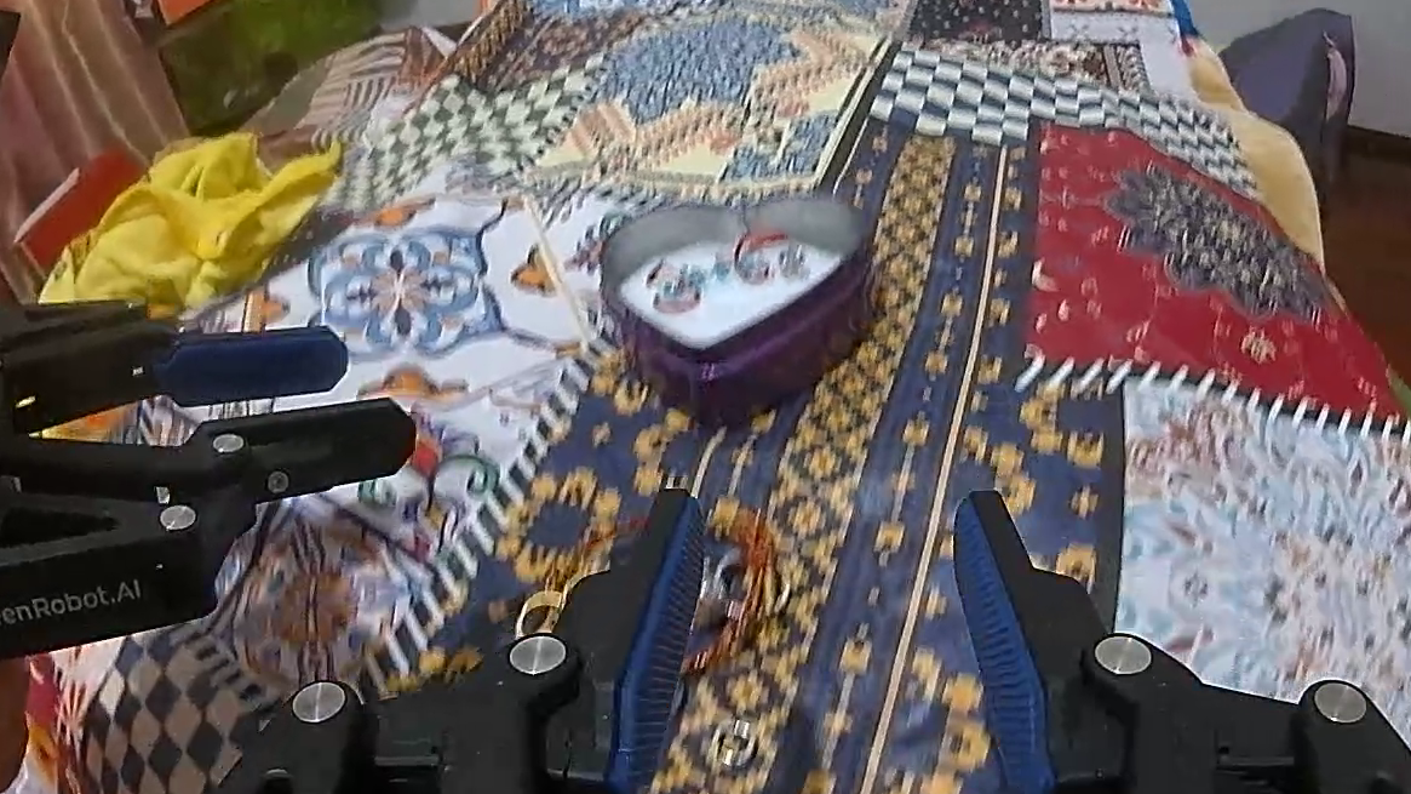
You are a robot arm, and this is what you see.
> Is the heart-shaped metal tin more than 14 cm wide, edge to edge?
No.
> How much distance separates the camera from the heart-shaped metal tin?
Estimated at 27.9 cm.
